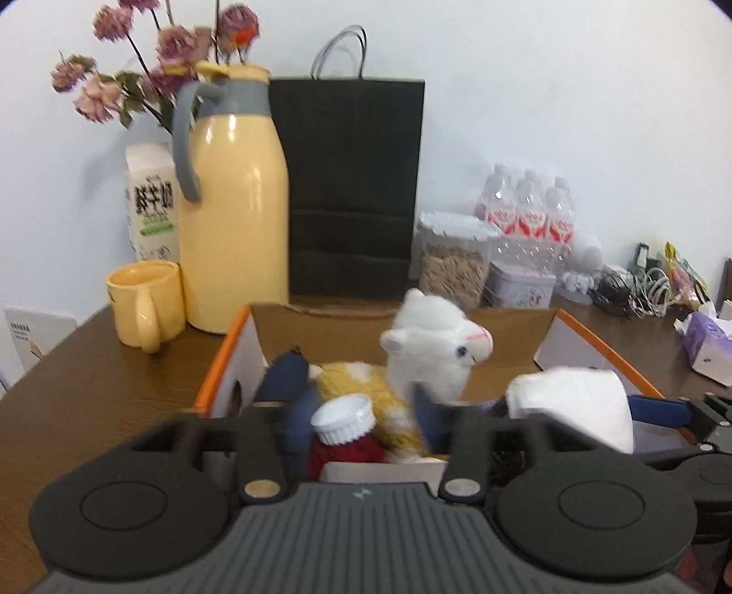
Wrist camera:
I'm trying to tell which is farther from the camera, the box near x=594, y=341 or the white-capped red jar near x=343, y=422.
=> The box.
I'm trying to tell which is farther from the camera, the brown table near x=92, y=379 or the surface at x=125, y=256.
=> The surface at x=125, y=256.
I'm trying to tell which is farther from the camera, the surface at x=82, y=234 or the alpaca plush near x=435, y=352.
=> The surface at x=82, y=234.
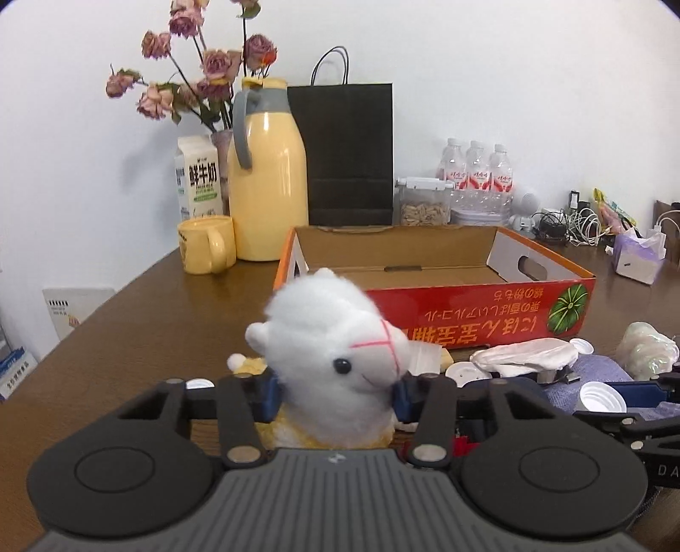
I'm trying to tell which is farther from the camera, the surface at x=467, y=322 or the surface at x=97, y=226.
=> The surface at x=97, y=226.
I'm trying to tell which is farther from the camera, the surface at x=103, y=143 or the cardboard box near x=468, y=306.
=> The surface at x=103, y=143.
I'm trying to tell which is farther from the camera, the surface at x=355, y=390 or the surface at x=451, y=329.
=> The surface at x=451, y=329.
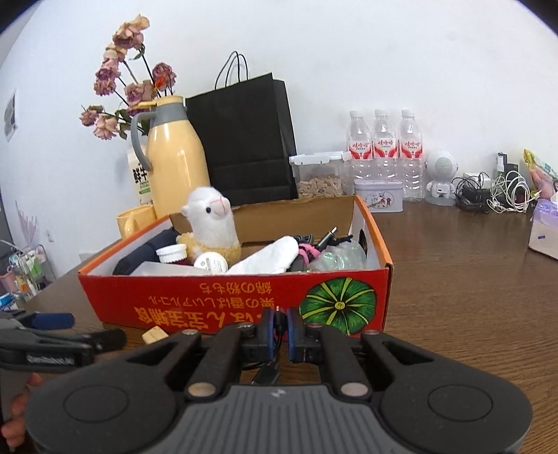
I'm trying to tell which is farther from the camera, the surface at x=142, y=97 or the red cardboard box near x=223, y=297.
=> The surface at x=142, y=97.
I'm trying to tell which is farther from the camera, the surface at x=75, y=204 or the plush alpaca near x=213, y=224.
=> The surface at x=75, y=204.
I'm trying to tell which is farther from the camera, the surface at x=314, y=55 or the surface at x=203, y=229.
=> The surface at x=314, y=55.
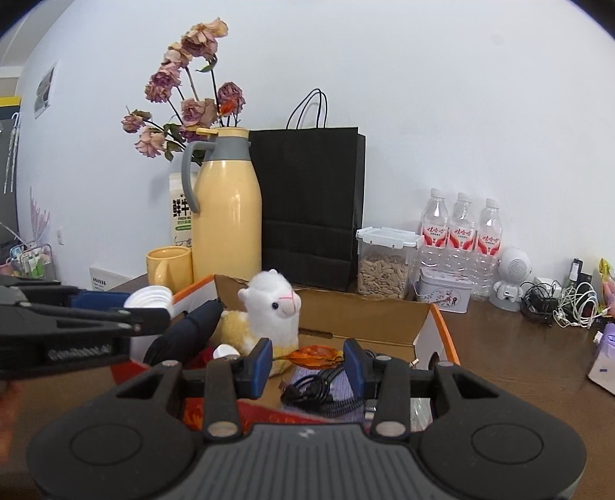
I'm trying to tell which is farther from the camera, the surface at x=107, y=470 or the surface at x=436, y=196.
=> The surface at x=436, y=196.
I'm trying to tell which is farther from the camera, the dark folded umbrella near x=184, y=339 or the surface at x=539, y=362.
=> The surface at x=539, y=362.
I'm trying to tell which is farther from the camera, the surface at x=168, y=172 or the surface at x=506, y=297.
=> The surface at x=168, y=172.
